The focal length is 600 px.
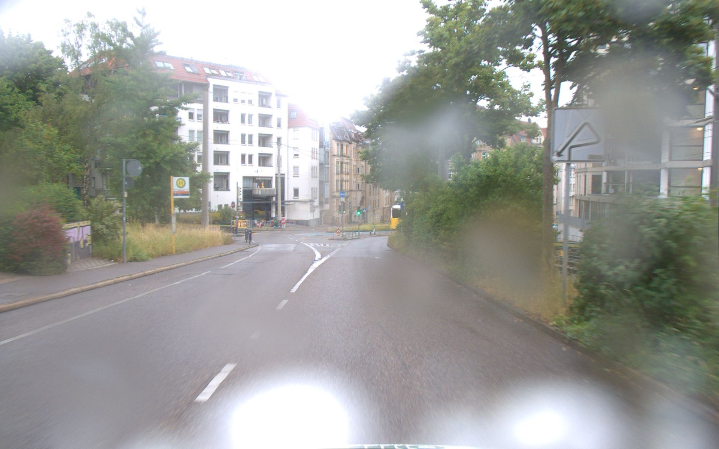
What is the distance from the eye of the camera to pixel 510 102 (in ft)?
70.3

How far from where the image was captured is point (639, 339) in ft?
22.8

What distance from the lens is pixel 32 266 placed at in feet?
50.8

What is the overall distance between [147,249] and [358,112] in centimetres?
1251

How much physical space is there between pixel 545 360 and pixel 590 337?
3.34 ft

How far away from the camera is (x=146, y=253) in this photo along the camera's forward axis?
946 inches

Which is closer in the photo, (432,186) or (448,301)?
(448,301)

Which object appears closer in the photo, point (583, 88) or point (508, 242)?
point (583, 88)

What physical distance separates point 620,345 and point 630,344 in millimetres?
124

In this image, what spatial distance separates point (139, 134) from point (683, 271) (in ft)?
112

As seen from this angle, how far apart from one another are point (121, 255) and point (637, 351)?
1921 cm

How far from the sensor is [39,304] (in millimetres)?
12044

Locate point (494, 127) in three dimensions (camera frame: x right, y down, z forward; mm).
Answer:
(4540, -3133, 21344)

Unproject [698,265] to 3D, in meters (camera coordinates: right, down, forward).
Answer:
(3.51, 0.45, 6.38)

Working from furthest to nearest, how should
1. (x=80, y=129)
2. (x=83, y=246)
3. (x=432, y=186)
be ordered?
(x=80, y=129) > (x=432, y=186) > (x=83, y=246)

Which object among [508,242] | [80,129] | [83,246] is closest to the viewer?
[508,242]

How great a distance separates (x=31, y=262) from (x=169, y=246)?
1085 centimetres

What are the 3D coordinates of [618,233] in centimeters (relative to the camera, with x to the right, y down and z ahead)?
(294, 14, 701)

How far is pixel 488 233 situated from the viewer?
15.0m

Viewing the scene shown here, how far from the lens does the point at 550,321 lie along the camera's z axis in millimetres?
9368

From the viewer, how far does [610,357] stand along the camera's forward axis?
6939 millimetres

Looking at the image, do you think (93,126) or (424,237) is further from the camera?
(93,126)

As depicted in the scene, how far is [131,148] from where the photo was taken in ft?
115
